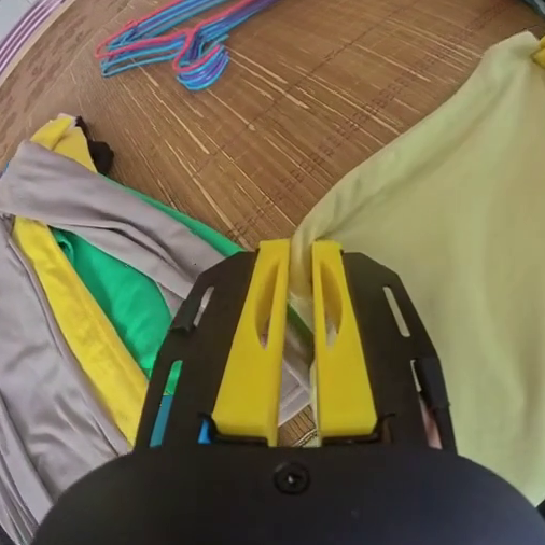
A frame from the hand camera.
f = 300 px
Does point 179,222 appear deeper in the image than point 209,35?
A. No
B. Yes
A
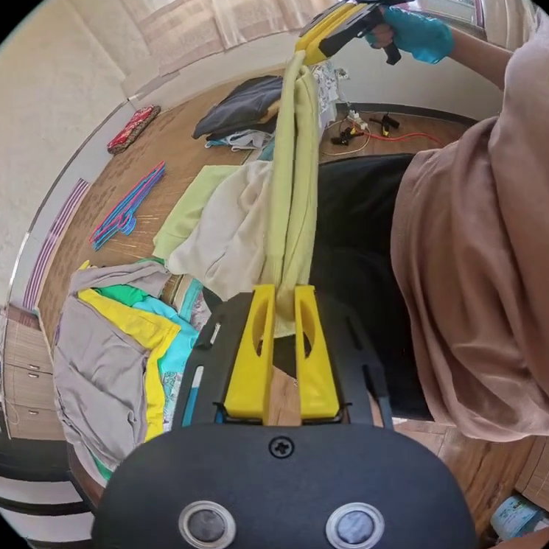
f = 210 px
Does point 170,197 appear deeper in the image than point 182,151?
A. No
B. Yes
A
